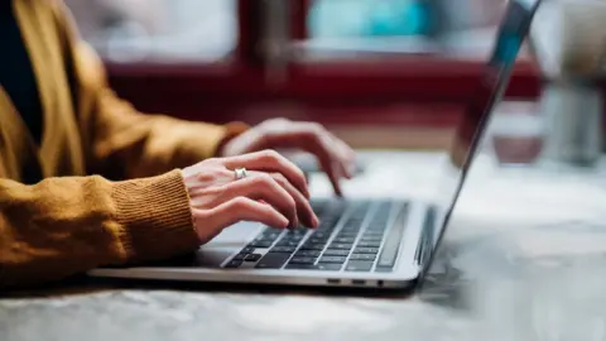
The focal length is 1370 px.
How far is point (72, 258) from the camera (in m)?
0.831
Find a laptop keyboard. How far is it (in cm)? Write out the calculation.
Location: (332, 240)
Opposite edges: (225, 264), (404, 226)
Size in pixels = sqrt((404 - 225)^2 + (264 - 226)^2) = 183 px
Physical size ≈ 12.0 cm
Distance = focal length * physical size / size in pixels = 1370 * 12.0 / 183 = 89.8 cm
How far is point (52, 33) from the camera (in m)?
1.155
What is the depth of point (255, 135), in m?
1.120
